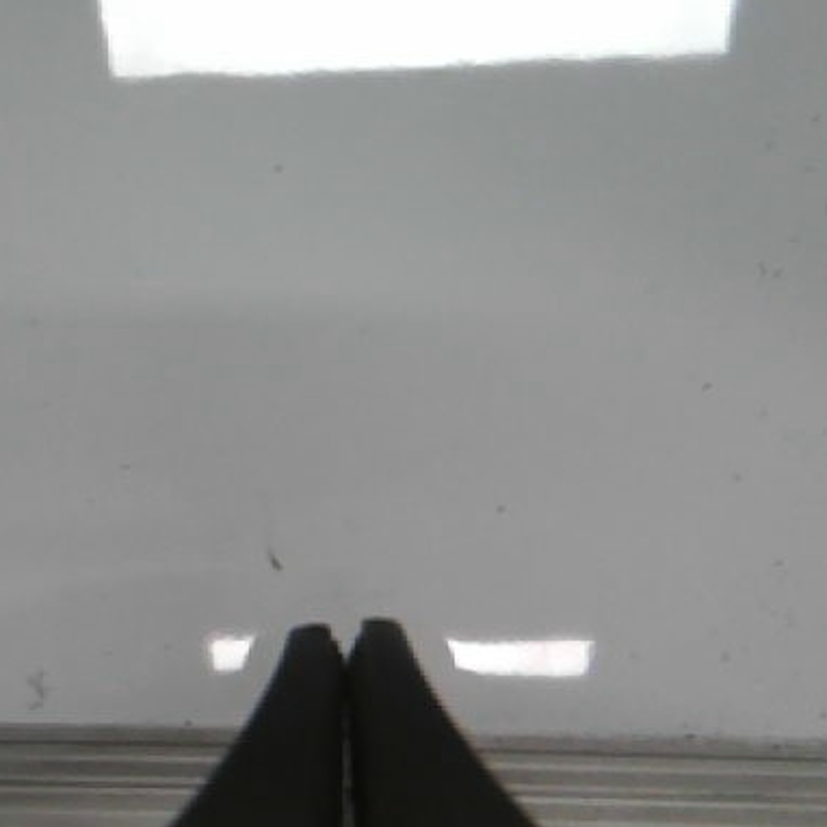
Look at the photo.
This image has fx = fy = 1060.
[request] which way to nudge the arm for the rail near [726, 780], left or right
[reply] right
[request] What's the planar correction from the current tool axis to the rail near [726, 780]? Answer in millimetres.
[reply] right: 58, down: 40
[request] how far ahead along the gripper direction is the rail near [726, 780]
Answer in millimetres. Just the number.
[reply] 34
